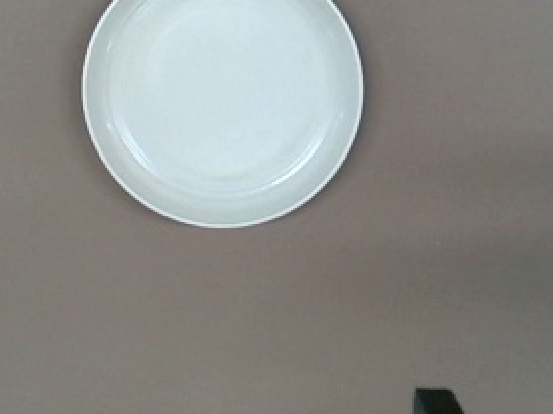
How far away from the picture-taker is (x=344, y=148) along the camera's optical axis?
56.4cm

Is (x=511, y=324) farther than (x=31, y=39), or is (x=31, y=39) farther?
(x=511, y=324)

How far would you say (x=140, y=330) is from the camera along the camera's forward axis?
24.42 inches

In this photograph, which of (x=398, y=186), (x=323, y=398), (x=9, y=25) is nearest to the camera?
(x=9, y=25)

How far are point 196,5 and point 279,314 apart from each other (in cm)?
24.6

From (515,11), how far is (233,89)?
212mm

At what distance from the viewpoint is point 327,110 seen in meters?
0.565

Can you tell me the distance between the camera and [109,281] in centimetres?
60.7

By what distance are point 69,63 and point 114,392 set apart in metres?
0.264

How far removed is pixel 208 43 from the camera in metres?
0.553

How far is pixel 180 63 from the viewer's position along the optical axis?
1.825 ft

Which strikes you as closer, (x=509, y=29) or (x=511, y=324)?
(x=509, y=29)

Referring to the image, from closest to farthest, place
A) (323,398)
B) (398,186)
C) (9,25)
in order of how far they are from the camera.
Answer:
(9,25)
(398,186)
(323,398)

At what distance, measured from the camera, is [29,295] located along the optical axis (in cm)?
60.8

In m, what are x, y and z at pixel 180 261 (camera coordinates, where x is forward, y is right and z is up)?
(0.605, -0.074, -0.041)

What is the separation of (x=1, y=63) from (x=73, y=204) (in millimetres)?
118

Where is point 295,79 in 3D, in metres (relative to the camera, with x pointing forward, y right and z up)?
(0.563, 0.013, 0.093)

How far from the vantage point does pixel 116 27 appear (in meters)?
0.535

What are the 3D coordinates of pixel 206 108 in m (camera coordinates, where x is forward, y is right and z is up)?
(0.567, -0.051, 0.073)

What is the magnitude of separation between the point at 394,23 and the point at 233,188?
0.169 meters

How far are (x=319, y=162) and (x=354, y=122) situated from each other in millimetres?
39

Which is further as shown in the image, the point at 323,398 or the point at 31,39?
the point at 323,398

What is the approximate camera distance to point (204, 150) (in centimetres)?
57.6
